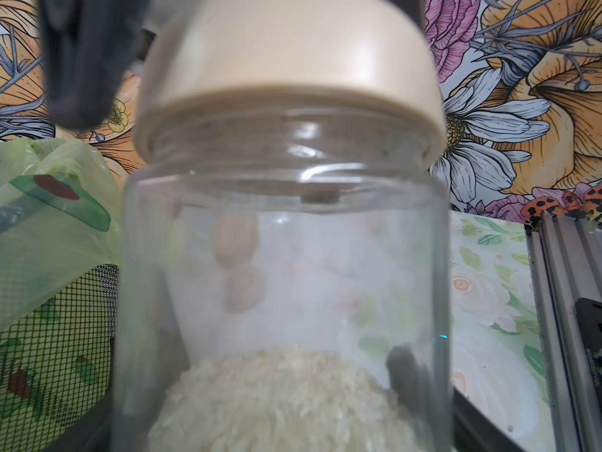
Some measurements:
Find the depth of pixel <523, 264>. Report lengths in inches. 16.7
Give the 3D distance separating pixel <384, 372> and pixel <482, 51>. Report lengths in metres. 0.558
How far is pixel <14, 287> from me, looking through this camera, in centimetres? 12.1
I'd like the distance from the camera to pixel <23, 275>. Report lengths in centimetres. 12.5
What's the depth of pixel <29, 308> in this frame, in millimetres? 130
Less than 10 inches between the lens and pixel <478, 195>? no
